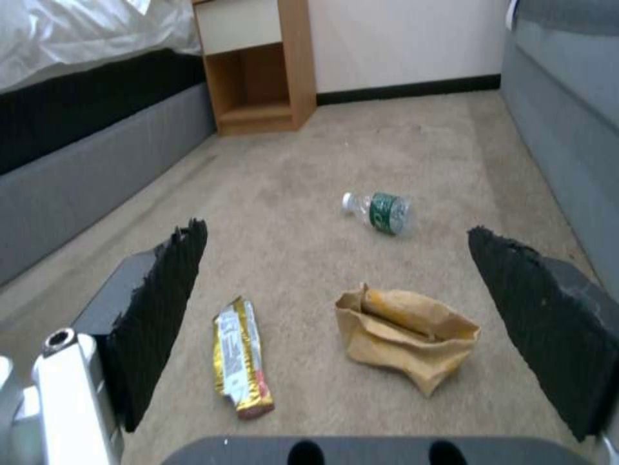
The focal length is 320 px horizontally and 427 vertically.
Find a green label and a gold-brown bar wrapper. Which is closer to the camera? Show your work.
Green label: at (380, 212), depth ≈ 67.0 cm
Gold-brown bar wrapper: at (240, 359), depth ≈ 46.8 cm
Compare the depths: 46.8 < 67.0
Closer: gold-brown bar wrapper
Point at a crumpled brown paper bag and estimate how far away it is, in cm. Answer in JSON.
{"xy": [403, 330], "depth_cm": 44.0}
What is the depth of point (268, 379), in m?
0.47
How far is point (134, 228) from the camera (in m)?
0.92
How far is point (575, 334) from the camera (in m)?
0.08
